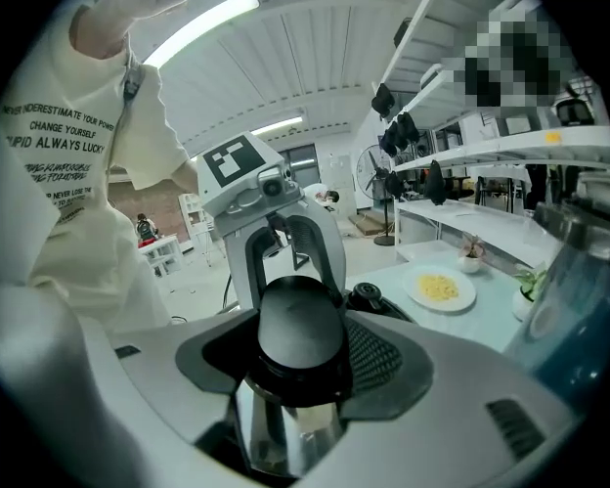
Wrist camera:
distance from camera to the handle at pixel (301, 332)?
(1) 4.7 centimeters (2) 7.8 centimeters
(2)
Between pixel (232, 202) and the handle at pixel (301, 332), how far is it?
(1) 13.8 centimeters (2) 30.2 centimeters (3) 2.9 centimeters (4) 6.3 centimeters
(1)
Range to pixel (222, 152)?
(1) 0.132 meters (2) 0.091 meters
(1)
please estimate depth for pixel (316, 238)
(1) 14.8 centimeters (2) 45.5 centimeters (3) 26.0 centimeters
(1)
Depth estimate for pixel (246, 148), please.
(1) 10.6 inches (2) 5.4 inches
(2)
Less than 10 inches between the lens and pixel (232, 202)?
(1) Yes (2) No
(1)
